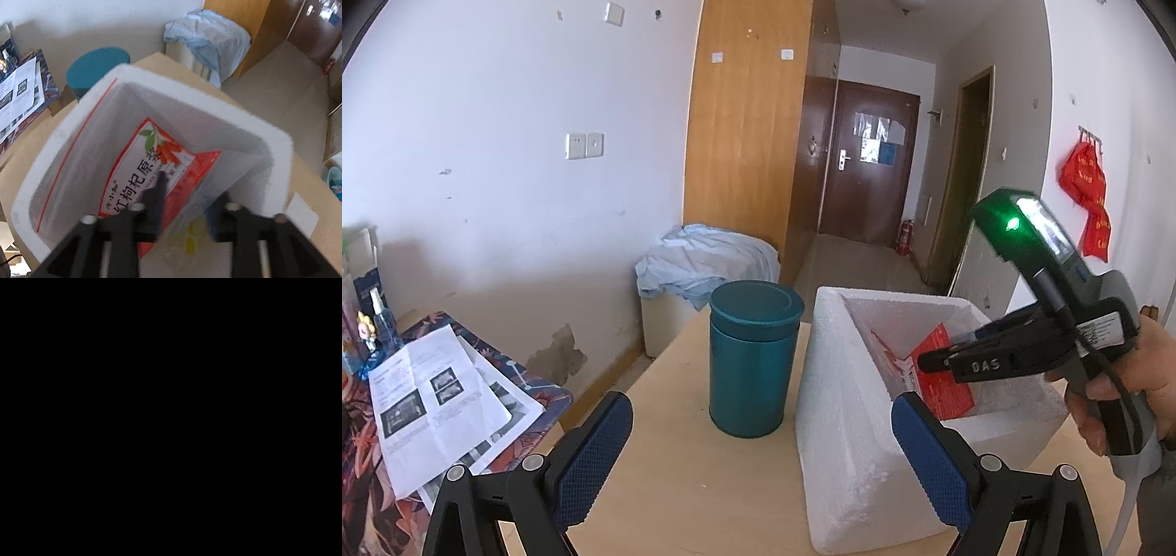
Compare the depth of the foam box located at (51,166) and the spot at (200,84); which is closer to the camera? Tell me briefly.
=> Should be the foam box located at (51,166).
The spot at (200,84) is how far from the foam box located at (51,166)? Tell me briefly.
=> ~0.336 meters
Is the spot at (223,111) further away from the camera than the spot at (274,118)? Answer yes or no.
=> no
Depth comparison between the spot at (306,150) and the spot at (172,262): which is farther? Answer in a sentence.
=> It would be the spot at (306,150).
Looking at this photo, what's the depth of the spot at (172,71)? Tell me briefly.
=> Estimated at 0.371 meters.
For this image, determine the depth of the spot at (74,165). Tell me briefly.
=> 0.109 meters from the camera.
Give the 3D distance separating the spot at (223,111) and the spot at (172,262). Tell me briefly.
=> Roughly 0.206 meters in a straight line.
